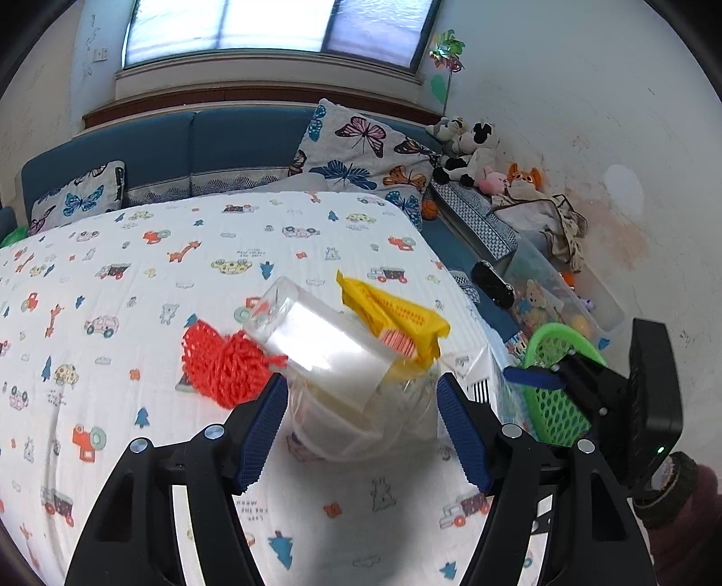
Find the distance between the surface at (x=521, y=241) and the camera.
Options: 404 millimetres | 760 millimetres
760 millimetres

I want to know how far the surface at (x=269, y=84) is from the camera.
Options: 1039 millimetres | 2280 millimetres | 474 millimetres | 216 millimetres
1039 millimetres

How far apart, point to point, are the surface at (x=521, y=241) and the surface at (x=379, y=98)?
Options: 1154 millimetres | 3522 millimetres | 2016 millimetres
1154 millimetres

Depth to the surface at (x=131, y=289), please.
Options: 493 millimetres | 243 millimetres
243 millimetres

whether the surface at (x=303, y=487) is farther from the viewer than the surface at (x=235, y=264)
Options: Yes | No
No

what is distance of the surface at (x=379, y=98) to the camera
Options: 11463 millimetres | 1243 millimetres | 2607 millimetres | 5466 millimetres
1243 millimetres

